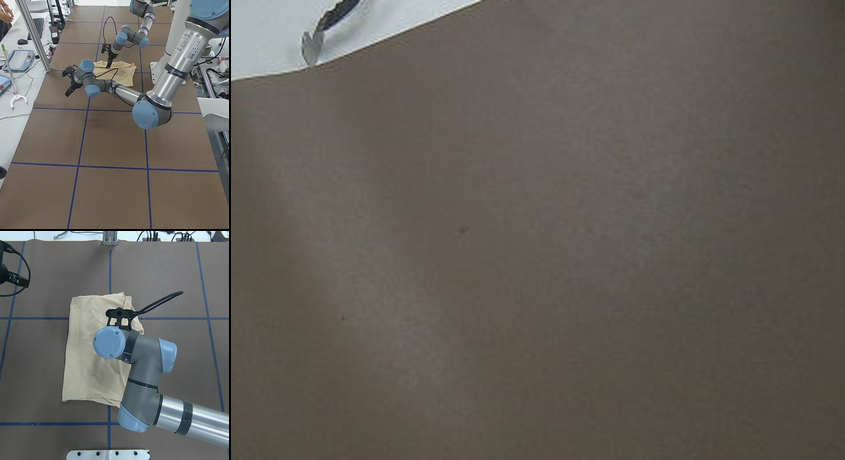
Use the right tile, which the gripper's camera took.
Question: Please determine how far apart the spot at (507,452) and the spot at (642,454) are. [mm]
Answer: Approx. 46 mm.

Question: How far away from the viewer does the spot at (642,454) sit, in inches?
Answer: Approx. 11 in.

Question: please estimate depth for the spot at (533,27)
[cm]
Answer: Approx. 39 cm.

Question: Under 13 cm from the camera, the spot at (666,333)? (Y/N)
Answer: N.

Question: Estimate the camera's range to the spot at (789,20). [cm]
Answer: Approx. 39 cm.

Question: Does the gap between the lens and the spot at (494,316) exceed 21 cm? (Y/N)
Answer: Y.

